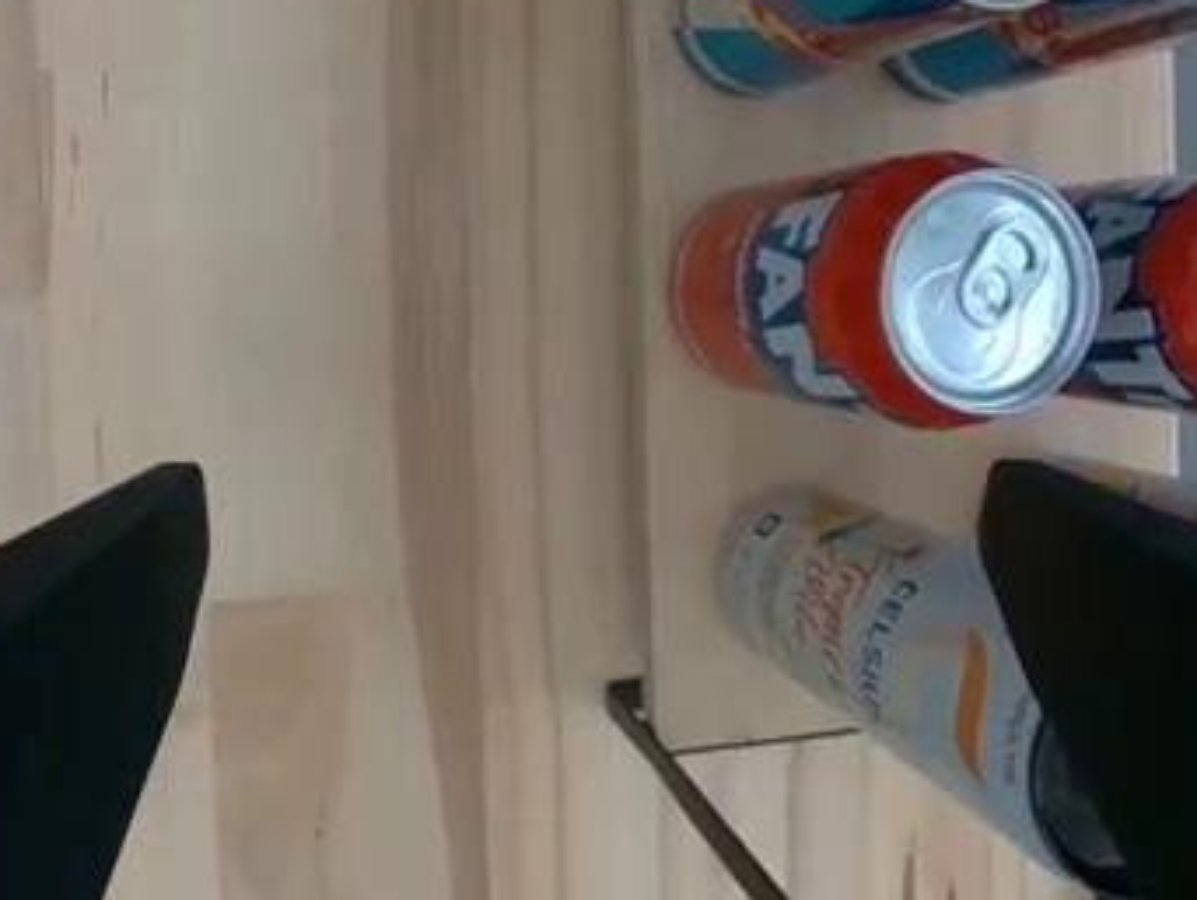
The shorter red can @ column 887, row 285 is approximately 2 inches in width.
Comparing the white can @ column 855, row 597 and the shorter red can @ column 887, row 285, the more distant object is the white can.
